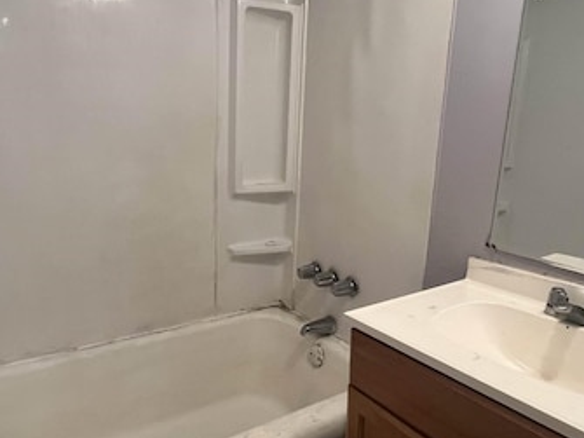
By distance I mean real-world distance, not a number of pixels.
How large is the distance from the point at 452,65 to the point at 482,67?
91mm

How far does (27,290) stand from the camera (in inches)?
56.3

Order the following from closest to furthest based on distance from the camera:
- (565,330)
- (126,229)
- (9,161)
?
(565,330)
(9,161)
(126,229)

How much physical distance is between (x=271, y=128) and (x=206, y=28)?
45cm

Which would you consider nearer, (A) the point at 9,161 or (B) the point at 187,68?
(A) the point at 9,161

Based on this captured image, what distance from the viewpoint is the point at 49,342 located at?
4.90 feet

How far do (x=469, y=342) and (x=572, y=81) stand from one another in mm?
673

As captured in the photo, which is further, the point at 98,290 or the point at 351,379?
the point at 98,290

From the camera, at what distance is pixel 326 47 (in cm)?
169

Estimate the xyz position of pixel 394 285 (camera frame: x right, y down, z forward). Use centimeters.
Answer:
(35, 23, 154)

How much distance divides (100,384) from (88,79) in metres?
1.05

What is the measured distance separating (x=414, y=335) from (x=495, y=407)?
203mm

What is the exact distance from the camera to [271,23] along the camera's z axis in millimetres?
1766

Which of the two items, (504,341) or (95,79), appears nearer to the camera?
(504,341)

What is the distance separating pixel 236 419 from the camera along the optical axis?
1773 millimetres

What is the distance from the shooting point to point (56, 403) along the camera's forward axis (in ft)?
4.83

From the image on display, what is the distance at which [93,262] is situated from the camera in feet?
5.06

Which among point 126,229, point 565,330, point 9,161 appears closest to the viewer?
point 565,330

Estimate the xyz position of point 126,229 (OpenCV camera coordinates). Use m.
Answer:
(-0.61, 0.04, 1.59)

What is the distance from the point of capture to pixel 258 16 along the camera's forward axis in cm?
173

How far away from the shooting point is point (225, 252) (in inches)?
72.6

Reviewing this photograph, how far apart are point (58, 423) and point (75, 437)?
9cm

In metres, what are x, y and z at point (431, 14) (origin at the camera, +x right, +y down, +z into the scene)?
(0.41, -0.60, 1.33)
